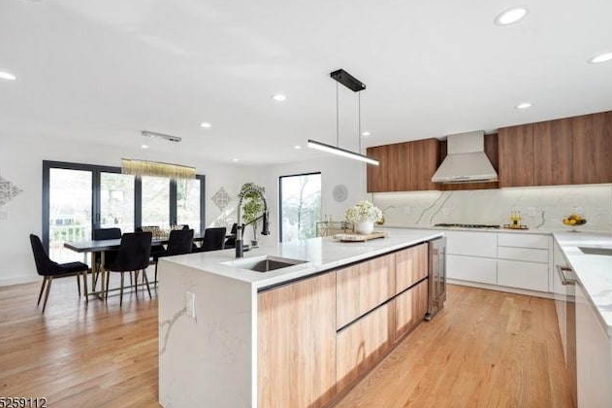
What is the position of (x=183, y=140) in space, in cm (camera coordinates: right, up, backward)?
(-206, 107, -493)

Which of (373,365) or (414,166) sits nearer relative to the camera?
(373,365)

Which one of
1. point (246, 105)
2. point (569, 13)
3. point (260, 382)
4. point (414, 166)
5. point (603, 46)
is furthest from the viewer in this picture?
point (414, 166)

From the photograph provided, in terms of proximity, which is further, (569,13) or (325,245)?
(325,245)

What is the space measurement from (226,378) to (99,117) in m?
3.68

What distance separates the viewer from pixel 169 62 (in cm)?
229

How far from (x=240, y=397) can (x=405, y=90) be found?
2817mm

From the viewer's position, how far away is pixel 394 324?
251 cm

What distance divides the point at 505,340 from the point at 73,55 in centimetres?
430

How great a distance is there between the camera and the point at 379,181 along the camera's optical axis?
17.9 feet

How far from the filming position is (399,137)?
189 inches

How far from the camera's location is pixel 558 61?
2.30 m

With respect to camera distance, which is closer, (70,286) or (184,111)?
(184,111)

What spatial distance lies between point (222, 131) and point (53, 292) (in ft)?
10.8

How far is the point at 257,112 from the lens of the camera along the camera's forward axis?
3.49 metres

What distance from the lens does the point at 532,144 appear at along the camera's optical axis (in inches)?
160

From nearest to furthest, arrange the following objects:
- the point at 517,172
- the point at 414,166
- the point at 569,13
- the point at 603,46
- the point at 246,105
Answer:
the point at 569,13, the point at 603,46, the point at 246,105, the point at 517,172, the point at 414,166

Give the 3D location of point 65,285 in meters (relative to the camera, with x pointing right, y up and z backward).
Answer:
(-3.75, -1.26, -4.56)

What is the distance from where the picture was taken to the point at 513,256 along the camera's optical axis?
405cm

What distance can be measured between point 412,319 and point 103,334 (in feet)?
9.81

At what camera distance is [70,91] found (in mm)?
2818

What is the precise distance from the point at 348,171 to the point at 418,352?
458 cm

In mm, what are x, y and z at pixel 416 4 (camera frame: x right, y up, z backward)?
(618, 1114, -1637)
